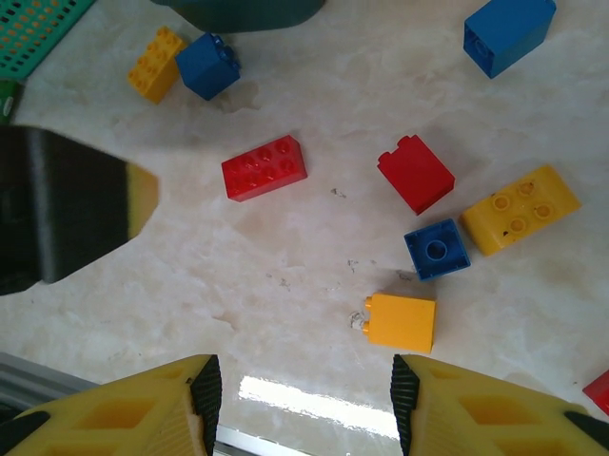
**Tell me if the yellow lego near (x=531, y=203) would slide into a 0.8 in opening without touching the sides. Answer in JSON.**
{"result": false}

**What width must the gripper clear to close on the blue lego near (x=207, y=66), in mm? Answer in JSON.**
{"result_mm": 51}

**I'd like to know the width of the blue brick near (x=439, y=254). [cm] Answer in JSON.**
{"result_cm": 3.2}

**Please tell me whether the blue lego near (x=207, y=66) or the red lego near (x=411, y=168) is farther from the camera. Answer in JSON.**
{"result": "blue lego"}

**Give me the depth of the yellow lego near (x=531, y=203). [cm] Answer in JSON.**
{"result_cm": 22.0}

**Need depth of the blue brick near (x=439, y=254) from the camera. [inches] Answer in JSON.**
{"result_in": 9.3}

